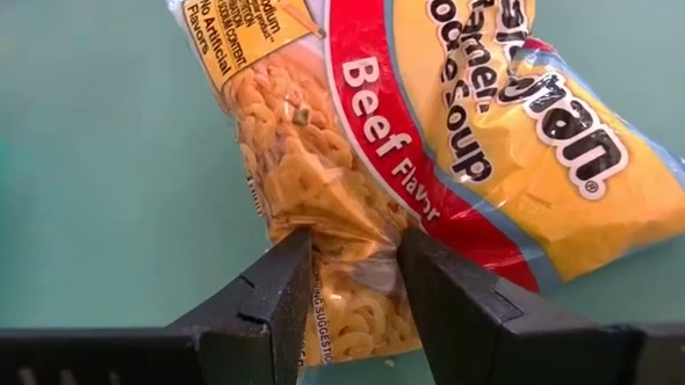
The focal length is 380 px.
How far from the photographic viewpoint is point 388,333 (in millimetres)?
104

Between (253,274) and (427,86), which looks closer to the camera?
(253,274)

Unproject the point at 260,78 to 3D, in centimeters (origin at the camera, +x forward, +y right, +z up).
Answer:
(10.3, -2.3, 3.1)

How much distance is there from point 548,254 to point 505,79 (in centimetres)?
4.6

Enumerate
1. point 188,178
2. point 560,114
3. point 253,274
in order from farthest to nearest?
point 188,178 > point 560,114 > point 253,274

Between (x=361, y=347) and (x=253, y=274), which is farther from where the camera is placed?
(x=361, y=347)

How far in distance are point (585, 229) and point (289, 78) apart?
85mm

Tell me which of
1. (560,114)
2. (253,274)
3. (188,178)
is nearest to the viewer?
(253,274)

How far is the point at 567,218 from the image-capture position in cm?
9.4

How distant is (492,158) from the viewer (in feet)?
0.316

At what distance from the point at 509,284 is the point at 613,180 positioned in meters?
0.046

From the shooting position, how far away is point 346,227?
0.332 ft

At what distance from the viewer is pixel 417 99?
10.1 centimetres

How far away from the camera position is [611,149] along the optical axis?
94 millimetres

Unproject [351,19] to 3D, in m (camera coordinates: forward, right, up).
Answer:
(0.102, 0.002, 0.047)

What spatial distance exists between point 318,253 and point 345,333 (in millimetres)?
23

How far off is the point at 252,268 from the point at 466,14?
0.085 metres

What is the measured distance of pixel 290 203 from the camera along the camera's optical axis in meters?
0.100

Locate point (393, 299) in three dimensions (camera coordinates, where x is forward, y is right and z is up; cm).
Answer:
(10.5, 1.4, -3.0)

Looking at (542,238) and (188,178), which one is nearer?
(542,238)

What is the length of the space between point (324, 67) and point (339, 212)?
1.57 inches

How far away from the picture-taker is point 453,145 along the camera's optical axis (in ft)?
0.324

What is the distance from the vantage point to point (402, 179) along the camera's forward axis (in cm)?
10.2
